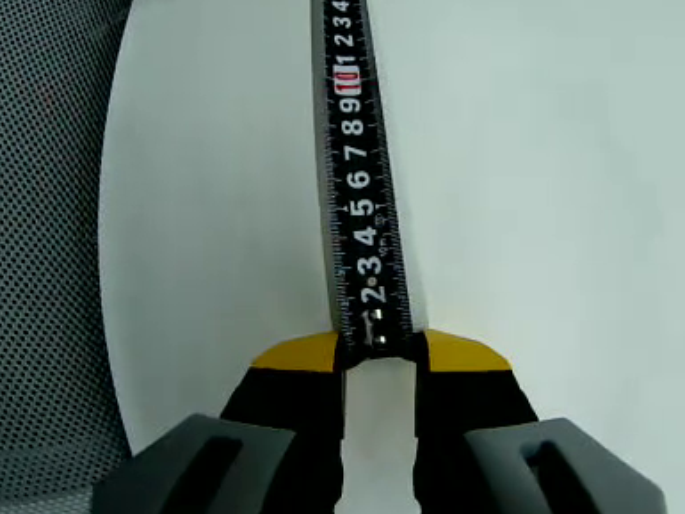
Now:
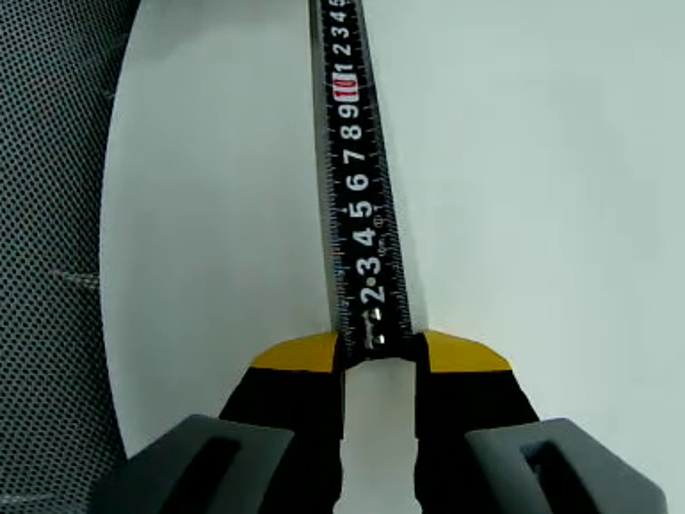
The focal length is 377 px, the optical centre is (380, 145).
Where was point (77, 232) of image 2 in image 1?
[76, 163]
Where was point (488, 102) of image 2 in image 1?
[475, 33]
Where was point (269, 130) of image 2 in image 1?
[268, 55]
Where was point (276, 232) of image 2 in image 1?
[270, 145]
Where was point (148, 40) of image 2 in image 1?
out of view
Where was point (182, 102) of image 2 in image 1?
[187, 34]
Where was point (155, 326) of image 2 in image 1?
[146, 245]
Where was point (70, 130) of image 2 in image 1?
[76, 67]
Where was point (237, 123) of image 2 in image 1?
[238, 50]
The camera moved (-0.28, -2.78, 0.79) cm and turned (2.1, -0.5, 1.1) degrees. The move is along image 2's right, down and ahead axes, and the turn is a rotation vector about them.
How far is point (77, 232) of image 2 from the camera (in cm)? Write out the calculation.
Same point in image 1: (76, 163)
Lens distortion: too large to triangulate
Depth ≈ 15.0 cm
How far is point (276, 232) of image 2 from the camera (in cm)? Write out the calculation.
Same point in image 1: (270, 145)
Lens distortion: small
With the camera's turn undone = (270, 145) rotated by (-2.1, 0.5, -1.1) degrees = (274, 161)
Disparity in y = 161 − 232 = -71 px
Pixels from centre = 161 − 145 = 16 px
Depth = (focal length × move down − pixels from centre × move ahead) / disparity = (377 × (-2.78) − 16 × 0.79) / (-71) = (-1048.06 − 12.64) / (-71) = -1060.7 / (-71) = 14.9 cm
